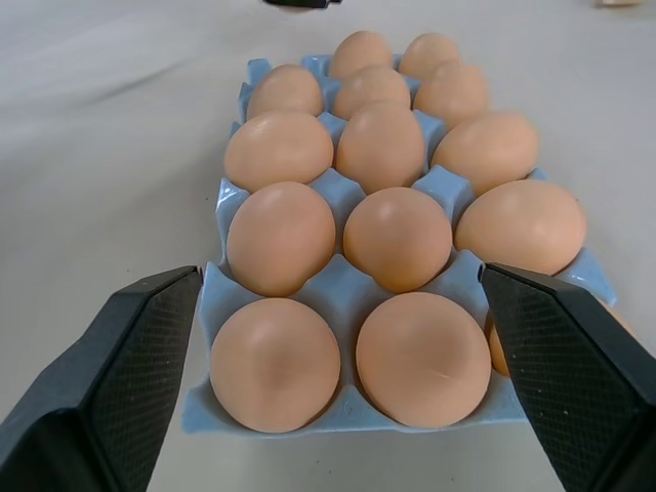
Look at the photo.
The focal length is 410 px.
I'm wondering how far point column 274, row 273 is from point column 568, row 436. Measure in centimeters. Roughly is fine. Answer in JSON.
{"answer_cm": 9}

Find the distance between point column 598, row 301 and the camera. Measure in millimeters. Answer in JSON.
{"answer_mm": 71}

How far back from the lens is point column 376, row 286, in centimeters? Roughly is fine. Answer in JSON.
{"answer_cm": 13}

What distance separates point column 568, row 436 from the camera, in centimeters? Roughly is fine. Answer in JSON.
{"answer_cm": 7}

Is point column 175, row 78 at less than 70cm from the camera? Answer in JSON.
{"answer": true}

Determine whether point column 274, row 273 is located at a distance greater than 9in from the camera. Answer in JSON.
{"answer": false}

